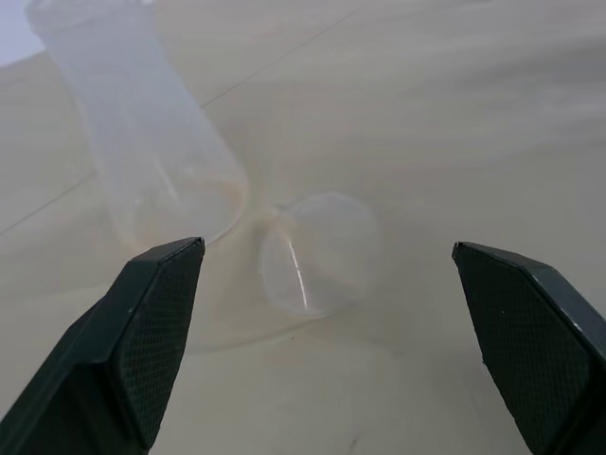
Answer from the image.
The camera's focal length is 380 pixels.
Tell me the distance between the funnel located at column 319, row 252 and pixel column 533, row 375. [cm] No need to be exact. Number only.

12

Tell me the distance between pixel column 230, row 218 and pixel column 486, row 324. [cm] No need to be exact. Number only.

15

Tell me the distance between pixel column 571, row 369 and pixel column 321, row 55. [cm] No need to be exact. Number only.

36

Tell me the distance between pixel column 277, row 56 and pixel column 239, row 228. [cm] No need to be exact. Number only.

23

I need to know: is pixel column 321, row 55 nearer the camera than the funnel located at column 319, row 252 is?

no

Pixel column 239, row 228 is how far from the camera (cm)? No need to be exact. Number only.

21

